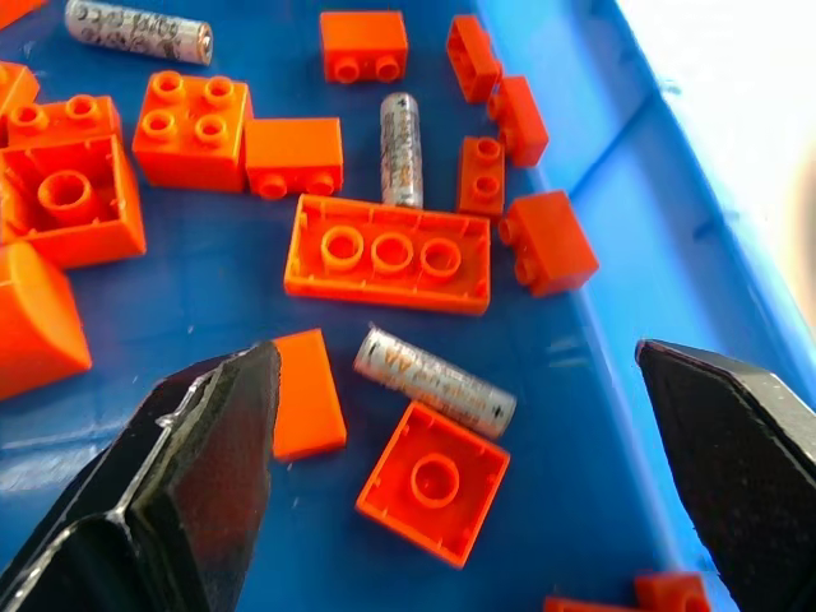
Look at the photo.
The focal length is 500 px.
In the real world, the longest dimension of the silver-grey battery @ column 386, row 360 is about 0.05 m.
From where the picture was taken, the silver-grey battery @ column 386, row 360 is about 0.14 m away.
